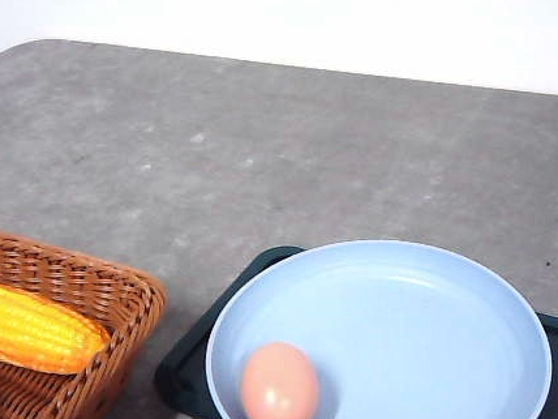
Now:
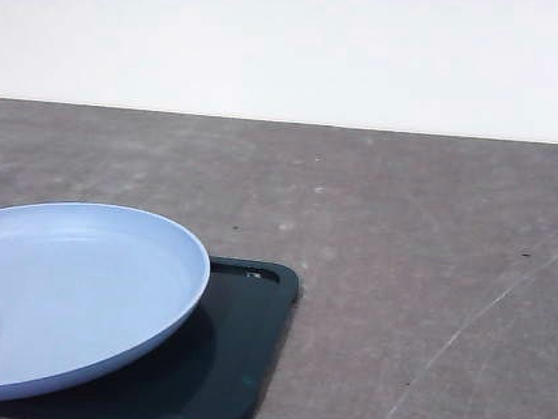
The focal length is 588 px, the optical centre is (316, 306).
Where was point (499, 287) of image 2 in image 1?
out of view
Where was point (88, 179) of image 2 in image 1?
[385, 184]
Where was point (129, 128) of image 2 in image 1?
[415, 109]
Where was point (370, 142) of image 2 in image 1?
out of view
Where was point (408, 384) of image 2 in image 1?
out of view
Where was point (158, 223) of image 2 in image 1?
[481, 276]
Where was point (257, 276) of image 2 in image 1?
out of view
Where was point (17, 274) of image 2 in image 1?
[347, 319]
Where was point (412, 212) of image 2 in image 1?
out of view
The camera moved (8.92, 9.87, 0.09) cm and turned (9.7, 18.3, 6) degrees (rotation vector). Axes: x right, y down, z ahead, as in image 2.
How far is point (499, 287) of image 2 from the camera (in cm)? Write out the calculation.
Same point in image 1: out of view, so can't triangulate
Depth ≈ 41.0 cm
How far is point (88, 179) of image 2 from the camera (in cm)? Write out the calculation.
Same point in image 1: (385, 184)
Lens distortion: small
Without the rotation = (385, 184) rotated by (-9.7, -18.3, -6) degrees = (188, 288)
Disparity in y = 288 − 179 = 109 px
Pixels from centre = 288 − 306 = -18 px
Depth = (focal length × move down − pixels from centre × move ahead) / disparity = (588 × 9.87 − (-18) × 0.09) / 109 = (5803.56 − (-1.62)) / 109 = 5805.18 / 109 = 53.3 cm
